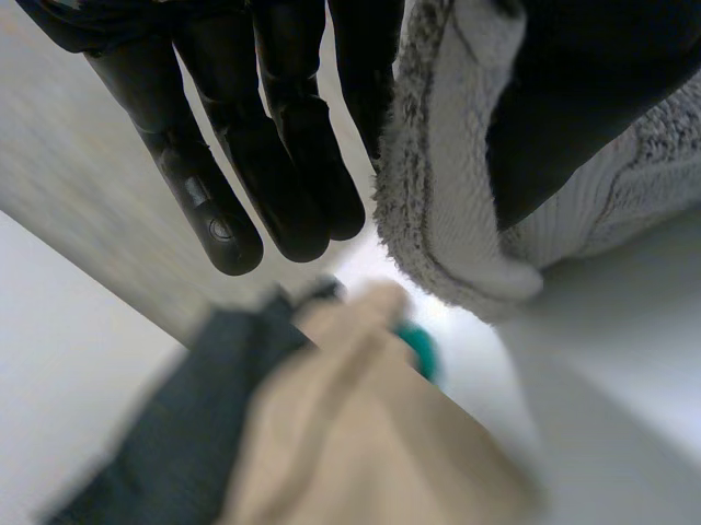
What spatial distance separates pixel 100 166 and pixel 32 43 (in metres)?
0.18

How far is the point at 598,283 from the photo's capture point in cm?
28.8

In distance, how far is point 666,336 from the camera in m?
0.23

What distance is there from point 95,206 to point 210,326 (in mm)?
377

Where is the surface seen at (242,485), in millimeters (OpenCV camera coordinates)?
(-73, 148, 287)

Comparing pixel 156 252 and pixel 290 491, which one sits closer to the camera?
pixel 290 491

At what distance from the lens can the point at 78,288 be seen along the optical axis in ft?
2.17

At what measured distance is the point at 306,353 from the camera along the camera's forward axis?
0.36 m

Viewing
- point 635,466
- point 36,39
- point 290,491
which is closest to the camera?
point 635,466

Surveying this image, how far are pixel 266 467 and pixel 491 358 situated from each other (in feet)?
0.57

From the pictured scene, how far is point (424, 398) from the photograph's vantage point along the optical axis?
259 mm

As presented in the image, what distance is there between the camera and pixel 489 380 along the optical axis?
11.85 inches

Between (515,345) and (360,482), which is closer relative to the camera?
(360,482)

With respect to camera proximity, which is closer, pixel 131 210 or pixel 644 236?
pixel 644 236

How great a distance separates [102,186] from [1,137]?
0.474 feet

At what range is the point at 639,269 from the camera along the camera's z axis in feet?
0.90

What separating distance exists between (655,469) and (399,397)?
0.13 meters

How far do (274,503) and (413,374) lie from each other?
0.381 ft

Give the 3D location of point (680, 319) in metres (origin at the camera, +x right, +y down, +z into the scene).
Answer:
(0.179, 0.029, 0.232)

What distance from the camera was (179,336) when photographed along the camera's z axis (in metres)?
0.75

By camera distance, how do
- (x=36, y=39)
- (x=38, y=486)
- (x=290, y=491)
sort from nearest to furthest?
(x=290, y=491) → (x=38, y=486) → (x=36, y=39)

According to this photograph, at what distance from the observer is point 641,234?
0.954ft

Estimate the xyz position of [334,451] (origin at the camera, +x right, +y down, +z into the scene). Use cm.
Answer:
(-1.1, 11.5, 26.5)
